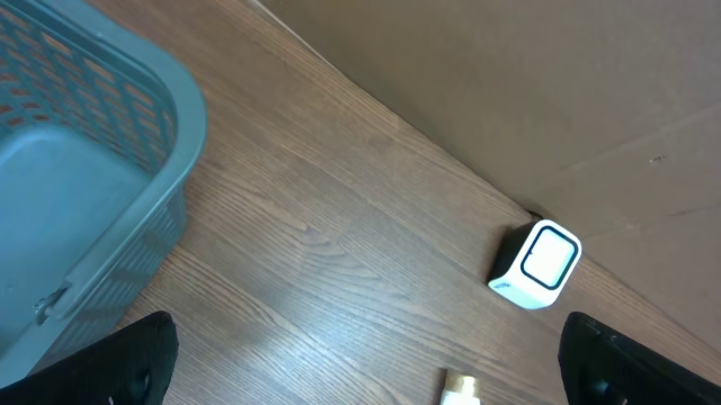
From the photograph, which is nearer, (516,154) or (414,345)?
(414,345)

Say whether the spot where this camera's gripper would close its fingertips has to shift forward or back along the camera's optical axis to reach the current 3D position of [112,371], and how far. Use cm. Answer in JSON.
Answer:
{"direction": "back", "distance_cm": 2.2}

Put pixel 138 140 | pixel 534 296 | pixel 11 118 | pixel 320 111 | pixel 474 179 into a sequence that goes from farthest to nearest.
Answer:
pixel 474 179 > pixel 320 111 > pixel 534 296 > pixel 11 118 > pixel 138 140

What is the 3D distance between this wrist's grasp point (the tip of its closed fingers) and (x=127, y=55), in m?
0.261

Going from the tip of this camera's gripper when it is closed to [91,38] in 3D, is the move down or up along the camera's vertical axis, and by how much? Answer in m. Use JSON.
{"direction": "up", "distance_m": 0.148}

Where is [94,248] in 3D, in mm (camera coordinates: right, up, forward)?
(-161, -27, 217)

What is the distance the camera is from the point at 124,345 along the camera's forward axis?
0.250ft

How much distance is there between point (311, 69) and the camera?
620 mm

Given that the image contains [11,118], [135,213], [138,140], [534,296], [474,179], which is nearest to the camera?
[135,213]

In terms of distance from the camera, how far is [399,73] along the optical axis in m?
0.580

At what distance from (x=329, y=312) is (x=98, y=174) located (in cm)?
35.8

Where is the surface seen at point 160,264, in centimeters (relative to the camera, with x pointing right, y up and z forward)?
(-24.3, -7.4, 43.7)

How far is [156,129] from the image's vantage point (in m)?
0.331

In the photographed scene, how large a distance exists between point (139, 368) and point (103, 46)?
10.28 inches

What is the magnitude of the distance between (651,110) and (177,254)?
60.4cm

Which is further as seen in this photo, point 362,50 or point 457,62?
point 362,50

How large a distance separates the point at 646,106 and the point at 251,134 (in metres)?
0.513

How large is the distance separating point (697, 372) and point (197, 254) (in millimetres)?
890

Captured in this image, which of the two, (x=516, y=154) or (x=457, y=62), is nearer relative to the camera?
(x=457, y=62)

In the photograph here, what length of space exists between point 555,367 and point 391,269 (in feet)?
1.550

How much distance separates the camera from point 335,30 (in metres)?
0.584

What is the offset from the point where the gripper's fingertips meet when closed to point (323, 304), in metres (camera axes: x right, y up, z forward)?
(-0.054, -0.108, 0.420)

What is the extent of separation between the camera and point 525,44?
43.6 centimetres

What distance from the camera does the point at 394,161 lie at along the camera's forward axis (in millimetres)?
614

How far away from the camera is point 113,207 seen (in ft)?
1.541

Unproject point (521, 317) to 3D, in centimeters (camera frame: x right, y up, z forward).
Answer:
(25.9, -18.8, 59.7)

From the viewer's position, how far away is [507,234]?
635 millimetres
